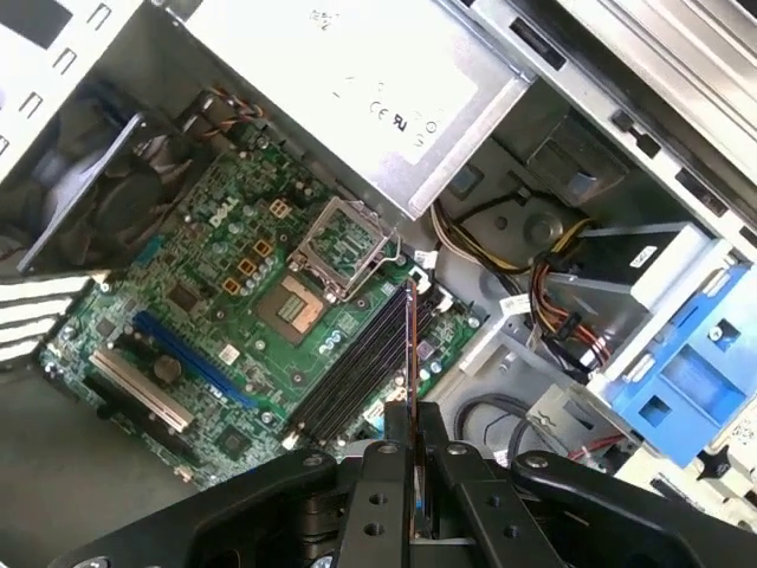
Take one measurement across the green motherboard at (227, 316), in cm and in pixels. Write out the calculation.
Physical span ≈ 24.0 cm
Opposite edges: (136, 435), (327, 188)
Span in pixels = sqrt((327 - 136)^2 + (435 - 188)^2) = 312 px
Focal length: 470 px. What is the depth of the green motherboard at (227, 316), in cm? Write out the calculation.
Distance = focal length * physical span / span in pixels = 470 * 24.0 / 312 = 36.2 cm
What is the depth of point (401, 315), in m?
0.346
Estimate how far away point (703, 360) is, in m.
0.200
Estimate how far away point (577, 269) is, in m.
0.277
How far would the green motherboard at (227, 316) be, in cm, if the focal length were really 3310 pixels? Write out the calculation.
Distance = focal length * physical span / span in pixels = 3310 * 24.0 / 312 = 254.6 cm
